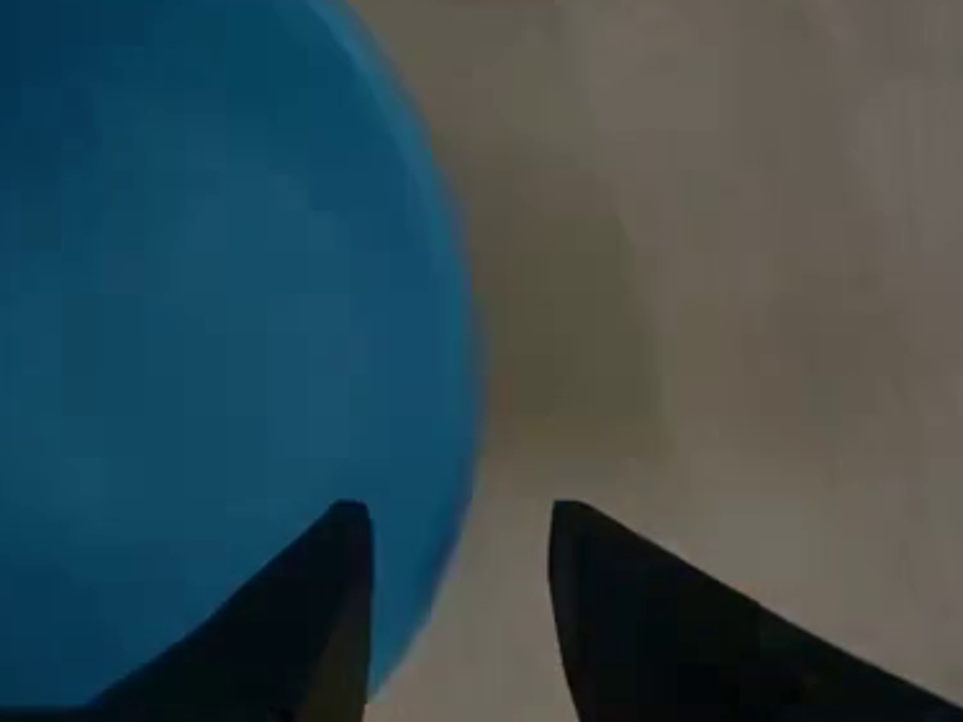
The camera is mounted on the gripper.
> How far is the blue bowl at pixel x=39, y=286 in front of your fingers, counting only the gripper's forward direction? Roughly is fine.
8 centimetres
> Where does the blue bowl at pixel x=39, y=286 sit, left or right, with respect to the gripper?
Left
